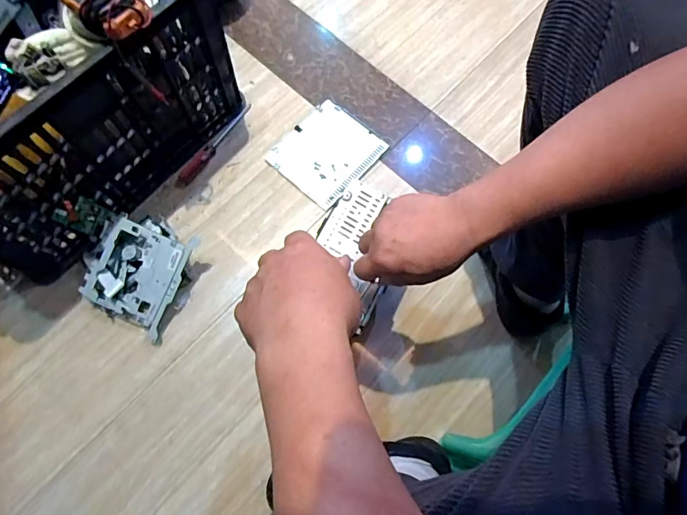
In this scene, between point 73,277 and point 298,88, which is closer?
point 73,277

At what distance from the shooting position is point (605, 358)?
0.35 metres

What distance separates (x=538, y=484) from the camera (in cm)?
30.9

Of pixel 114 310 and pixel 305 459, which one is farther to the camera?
pixel 114 310

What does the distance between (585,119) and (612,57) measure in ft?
0.27

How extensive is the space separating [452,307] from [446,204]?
377 mm

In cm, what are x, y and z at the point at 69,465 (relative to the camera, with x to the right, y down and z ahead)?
(-41.2, 31.4, 64.5)

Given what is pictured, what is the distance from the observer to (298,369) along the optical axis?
23.4cm

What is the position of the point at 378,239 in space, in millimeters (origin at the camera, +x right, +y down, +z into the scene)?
(33, -17, 398)

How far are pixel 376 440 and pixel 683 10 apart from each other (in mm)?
423

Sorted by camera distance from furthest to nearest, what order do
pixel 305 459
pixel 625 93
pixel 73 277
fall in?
1. pixel 73 277
2. pixel 625 93
3. pixel 305 459

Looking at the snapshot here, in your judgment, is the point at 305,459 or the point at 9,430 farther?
the point at 9,430

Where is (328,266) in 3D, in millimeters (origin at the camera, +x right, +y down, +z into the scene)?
(-10, 6, 298)

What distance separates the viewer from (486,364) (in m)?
0.69

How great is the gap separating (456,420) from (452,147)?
1.605 ft

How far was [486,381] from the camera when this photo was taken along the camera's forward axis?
2.264ft

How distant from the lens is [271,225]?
30.13 inches

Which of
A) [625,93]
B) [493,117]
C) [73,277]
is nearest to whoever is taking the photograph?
[625,93]

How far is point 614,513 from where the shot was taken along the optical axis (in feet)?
0.96

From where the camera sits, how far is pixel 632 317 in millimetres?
357

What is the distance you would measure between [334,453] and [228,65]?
2.259 ft

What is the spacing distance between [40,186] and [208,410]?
0.40 m

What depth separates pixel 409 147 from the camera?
31.94 inches
